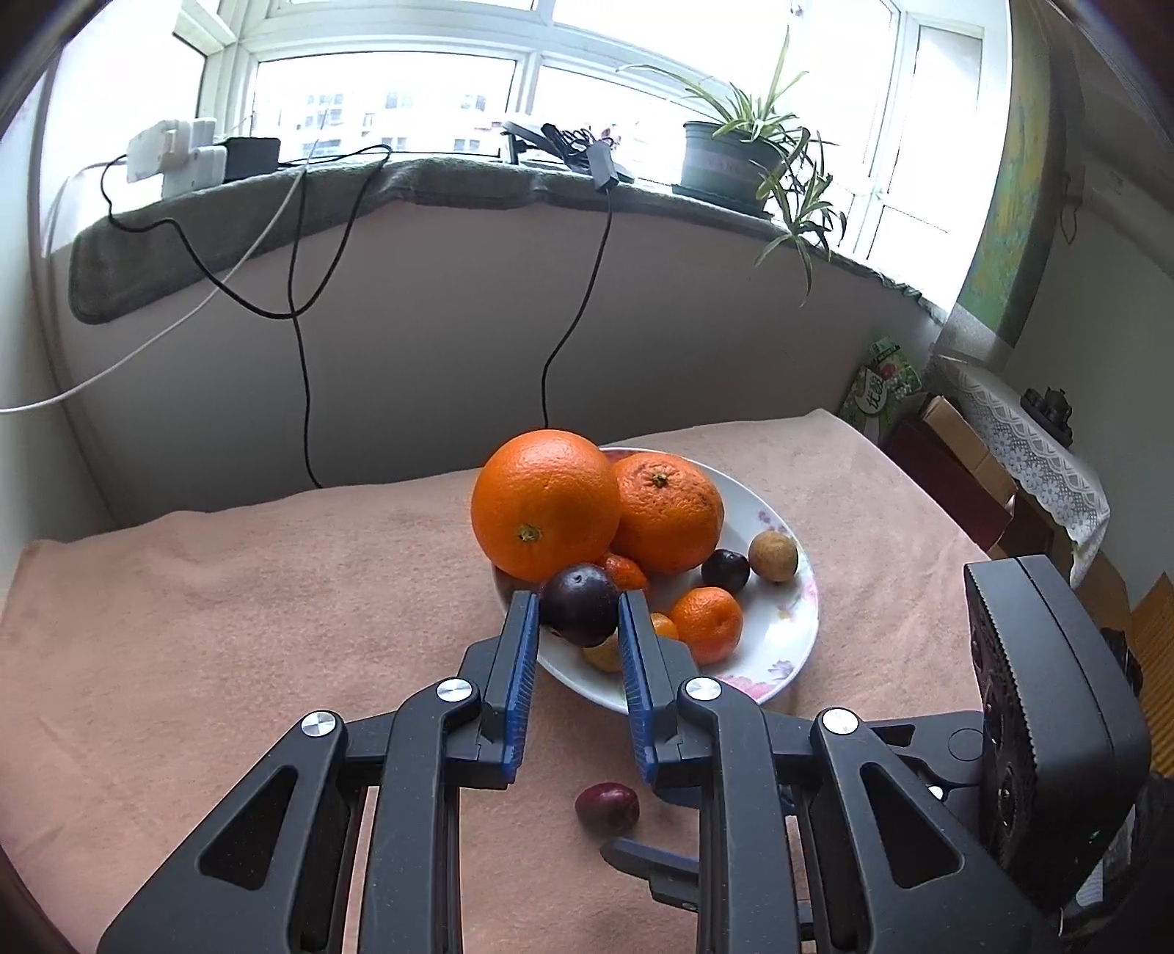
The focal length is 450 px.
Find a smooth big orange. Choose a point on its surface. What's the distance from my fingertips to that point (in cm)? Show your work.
Where the fingertips would meet: pixel (577, 605), depth ≈ 13.1 cm
Smooth big orange: pixel (544, 508), depth ≈ 16.5 cm
Forward = object depth - fingertip depth = 16.5 - 13.1 = 3.4 cm
Right of the fingertips ≈ -1.2 cm
Down from the fingertips ≈ -2.8 cm
Total distance = sqrt(forward^2 + right^2 + down^2) = sqrt(3.4^2 + (-1.2)^2 + (-2.8)^2) = 4.6 cm
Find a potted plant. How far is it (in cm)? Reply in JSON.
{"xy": [764, 147], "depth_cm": 35.9}
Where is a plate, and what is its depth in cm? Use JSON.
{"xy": [780, 617], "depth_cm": 21.7}
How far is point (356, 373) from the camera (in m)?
0.34
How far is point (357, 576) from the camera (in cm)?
21.5
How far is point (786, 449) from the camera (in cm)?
39.7
